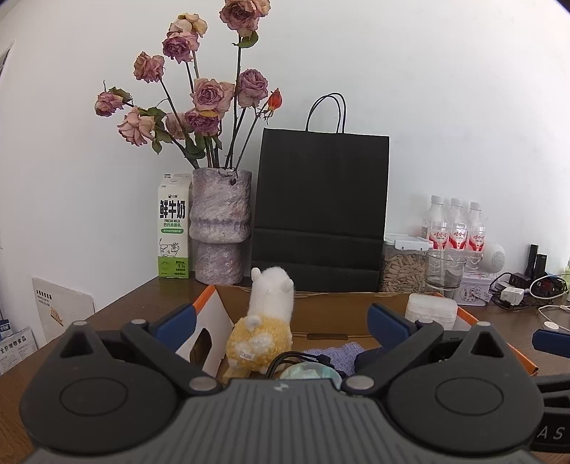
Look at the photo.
**Question:** depth check: pixel column 289, row 53 vs pixel column 164, row 369, which is farther
**Answer:** pixel column 289, row 53

**Question:** what depth is pixel column 392, row 261 at
**Answer:** 50.1 centimetres

**Question:** Which of pixel column 151, row 120 or pixel column 337, row 91 is the shorter distance from the camera?
**Answer:** pixel column 151, row 120

**Question:** Give the depth of pixel column 194, row 433 relative to the camera.
**Answer:** 3.9 centimetres

